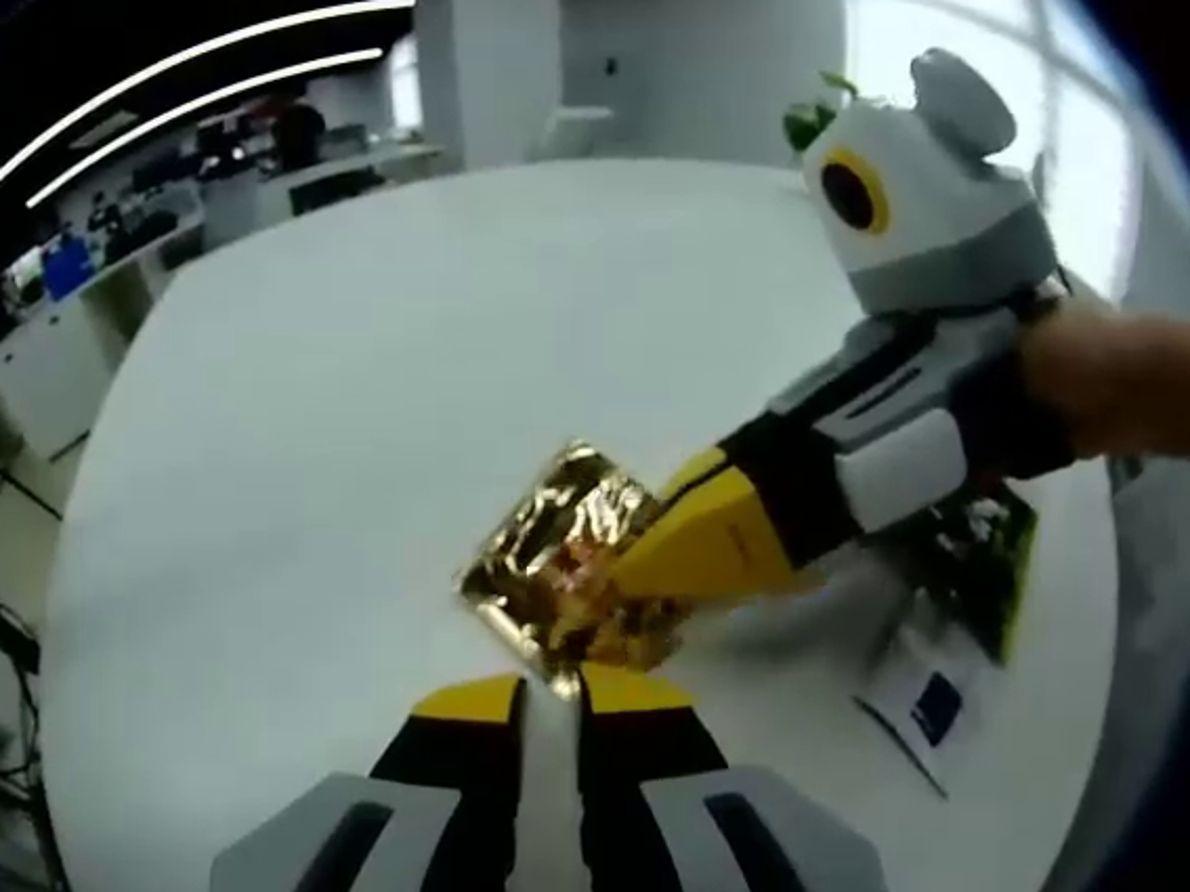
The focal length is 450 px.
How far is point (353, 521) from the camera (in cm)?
16.9
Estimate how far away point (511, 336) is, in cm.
26.4
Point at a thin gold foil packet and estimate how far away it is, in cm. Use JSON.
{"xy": [534, 582], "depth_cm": 13.1}
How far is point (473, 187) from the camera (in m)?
0.674
